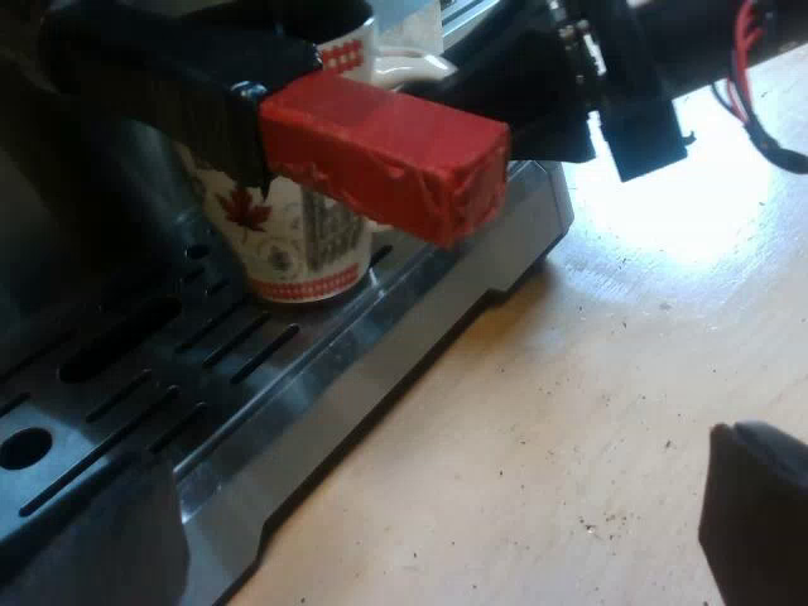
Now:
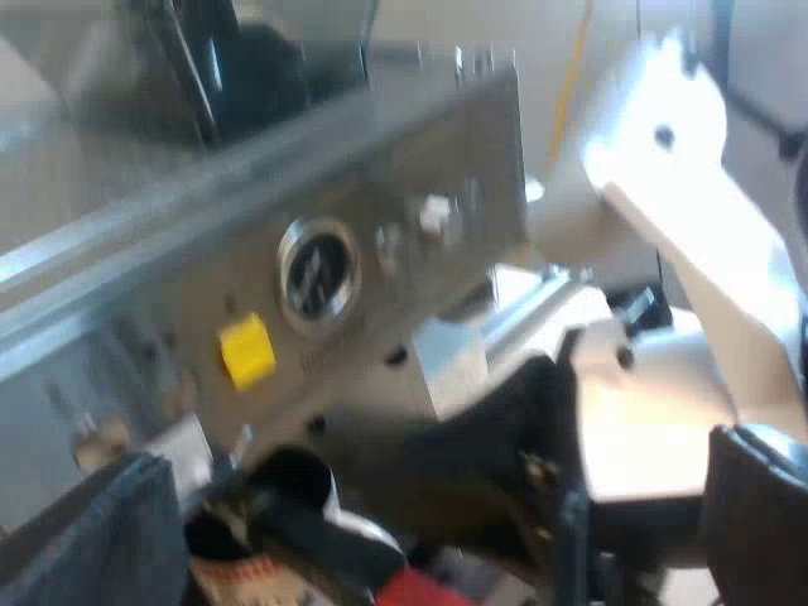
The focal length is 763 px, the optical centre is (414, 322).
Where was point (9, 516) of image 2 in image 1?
out of view
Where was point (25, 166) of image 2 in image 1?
out of view
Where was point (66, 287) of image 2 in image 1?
out of view
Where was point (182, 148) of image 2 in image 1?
out of view
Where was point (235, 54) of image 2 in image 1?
out of view
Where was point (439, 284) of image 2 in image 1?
out of view
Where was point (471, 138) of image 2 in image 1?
out of view
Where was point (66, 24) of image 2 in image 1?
out of view
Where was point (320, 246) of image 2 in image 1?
out of view
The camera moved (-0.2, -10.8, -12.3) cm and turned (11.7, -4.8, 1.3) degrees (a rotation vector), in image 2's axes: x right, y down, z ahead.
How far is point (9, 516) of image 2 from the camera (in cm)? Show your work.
Same point in image 1: out of view, so can't triangulate
Depth by eye ≈ 23.3 cm
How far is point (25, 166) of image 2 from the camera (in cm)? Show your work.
Same point in image 1: out of view, so can't triangulate
Depth by eye ≈ 34.6 cm
